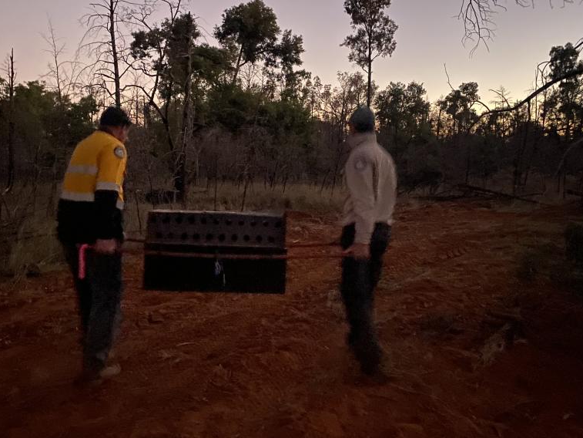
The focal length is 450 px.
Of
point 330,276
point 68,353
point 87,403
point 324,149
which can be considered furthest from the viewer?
point 324,149

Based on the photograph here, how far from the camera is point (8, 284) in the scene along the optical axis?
20.6 feet

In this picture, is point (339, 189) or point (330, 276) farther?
point (339, 189)

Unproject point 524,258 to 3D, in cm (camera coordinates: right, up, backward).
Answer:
(343, -58, -660)

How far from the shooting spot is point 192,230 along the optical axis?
12.1 feet

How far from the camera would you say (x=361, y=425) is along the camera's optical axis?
2942 millimetres

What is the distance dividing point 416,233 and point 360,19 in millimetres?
17602

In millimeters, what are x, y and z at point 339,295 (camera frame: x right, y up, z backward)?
(639, -1022, -6010)

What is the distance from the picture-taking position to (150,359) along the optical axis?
13.1ft

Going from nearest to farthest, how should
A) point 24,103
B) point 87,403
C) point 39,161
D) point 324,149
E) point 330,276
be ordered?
point 87,403
point 330,276
point 39,161
point 24,103
point 324,149

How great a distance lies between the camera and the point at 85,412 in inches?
120

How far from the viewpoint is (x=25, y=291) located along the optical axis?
20.0ft

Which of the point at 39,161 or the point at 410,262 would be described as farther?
the point at 39,161

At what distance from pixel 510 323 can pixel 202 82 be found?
14.4 m

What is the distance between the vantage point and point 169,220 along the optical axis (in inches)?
145

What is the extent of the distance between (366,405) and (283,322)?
1.92m

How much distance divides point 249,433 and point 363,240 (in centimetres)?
152

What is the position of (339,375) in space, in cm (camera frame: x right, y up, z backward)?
(38, -125, -361)

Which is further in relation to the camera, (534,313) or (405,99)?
(405,99)

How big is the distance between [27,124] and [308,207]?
36.7 ft

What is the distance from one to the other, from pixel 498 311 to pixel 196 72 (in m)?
11.7

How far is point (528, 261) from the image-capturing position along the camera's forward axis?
21.3 ft

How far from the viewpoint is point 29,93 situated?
21.8 meters
